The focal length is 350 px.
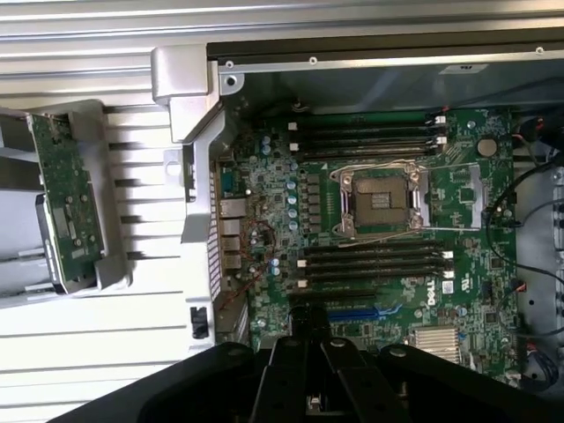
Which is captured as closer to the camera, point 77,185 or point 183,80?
point 183,80

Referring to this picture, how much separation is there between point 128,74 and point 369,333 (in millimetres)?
378

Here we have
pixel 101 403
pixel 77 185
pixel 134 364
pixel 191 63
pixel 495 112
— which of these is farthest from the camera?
pixel 134 364

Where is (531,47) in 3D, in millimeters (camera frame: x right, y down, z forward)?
(152, -102, 209)

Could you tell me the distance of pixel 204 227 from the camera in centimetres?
21.7

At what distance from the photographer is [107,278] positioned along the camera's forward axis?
346 millimetres

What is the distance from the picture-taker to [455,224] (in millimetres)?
360

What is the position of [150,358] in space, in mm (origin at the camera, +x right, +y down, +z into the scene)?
(-144, 157, 379)

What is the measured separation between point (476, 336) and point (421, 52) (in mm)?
302

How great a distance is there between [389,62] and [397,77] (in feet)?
0.203

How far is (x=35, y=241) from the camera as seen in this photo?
366 mm

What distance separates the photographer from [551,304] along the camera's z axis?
364 mm

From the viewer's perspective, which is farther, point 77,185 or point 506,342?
point 506,342

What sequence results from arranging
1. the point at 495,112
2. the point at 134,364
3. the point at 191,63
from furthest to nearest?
1. the point at 134,364
2. the point at 495,112
3. the point at 191,63

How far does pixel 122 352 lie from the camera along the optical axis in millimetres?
379

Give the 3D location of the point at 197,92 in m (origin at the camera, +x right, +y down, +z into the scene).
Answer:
(-0.050, -0.074, 0.207)

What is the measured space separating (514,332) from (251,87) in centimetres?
36.2

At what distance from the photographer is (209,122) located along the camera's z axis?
0.223 metres

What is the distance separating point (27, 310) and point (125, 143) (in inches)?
8.41

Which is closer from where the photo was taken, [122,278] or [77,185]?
[77,185]

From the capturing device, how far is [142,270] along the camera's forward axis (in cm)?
37.8

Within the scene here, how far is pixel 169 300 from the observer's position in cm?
37.8

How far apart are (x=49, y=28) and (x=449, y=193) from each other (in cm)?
46.2
